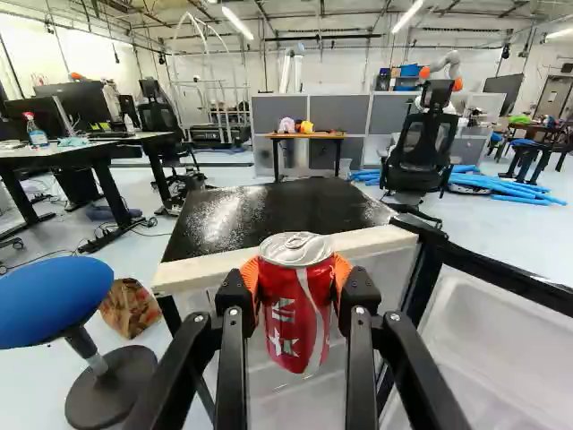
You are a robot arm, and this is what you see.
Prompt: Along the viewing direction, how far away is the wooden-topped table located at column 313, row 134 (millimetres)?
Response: 2725

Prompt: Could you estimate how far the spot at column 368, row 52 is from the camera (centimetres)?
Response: 656.3

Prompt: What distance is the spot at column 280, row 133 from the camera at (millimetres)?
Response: 2783

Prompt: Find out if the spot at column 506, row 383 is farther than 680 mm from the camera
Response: nope

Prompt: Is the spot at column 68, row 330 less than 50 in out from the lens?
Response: yep

